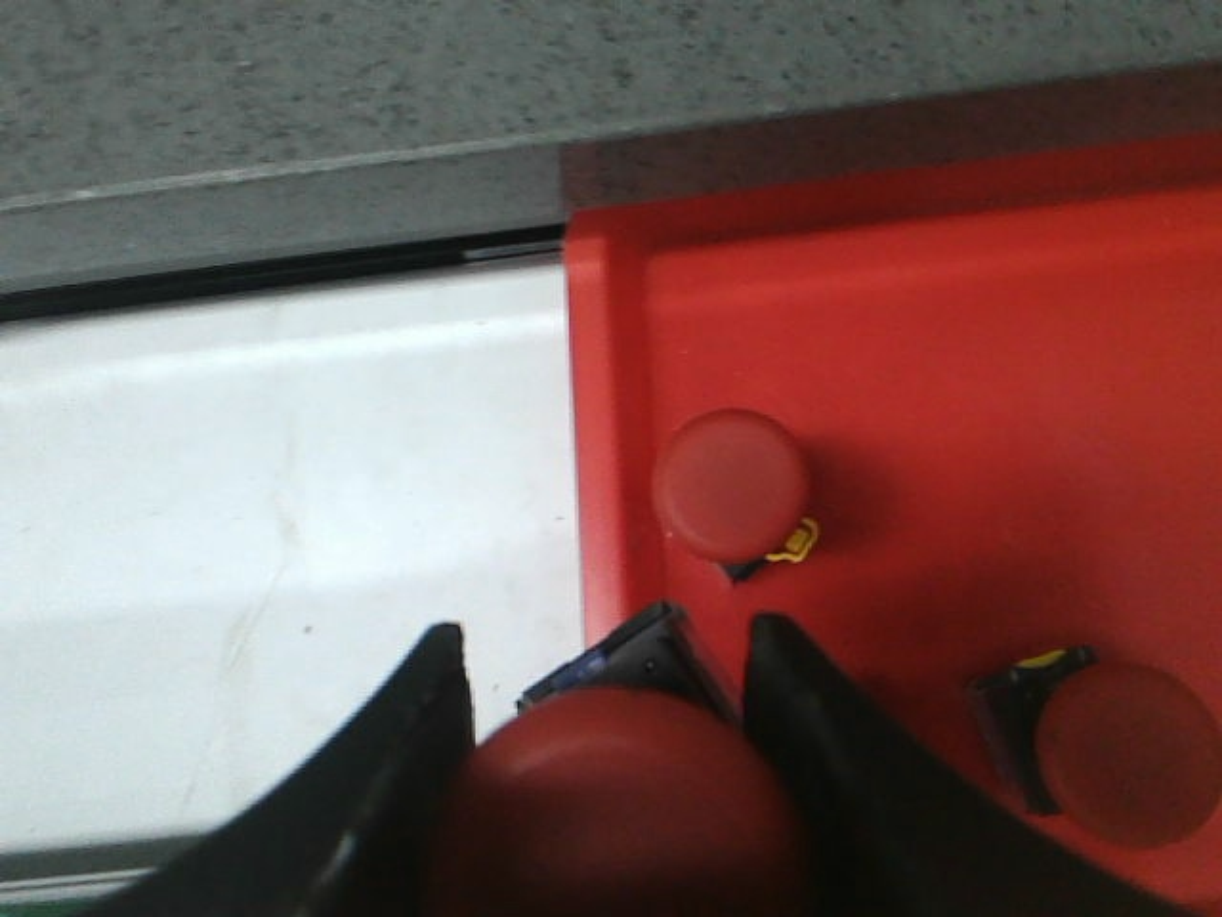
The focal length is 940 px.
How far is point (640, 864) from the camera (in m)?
0.082
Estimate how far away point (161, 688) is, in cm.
30.7
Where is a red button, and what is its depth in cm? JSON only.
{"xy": [621, 791], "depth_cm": 8.4}
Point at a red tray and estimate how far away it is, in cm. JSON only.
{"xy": [993, 325], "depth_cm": 30.4}
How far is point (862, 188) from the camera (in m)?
0.285
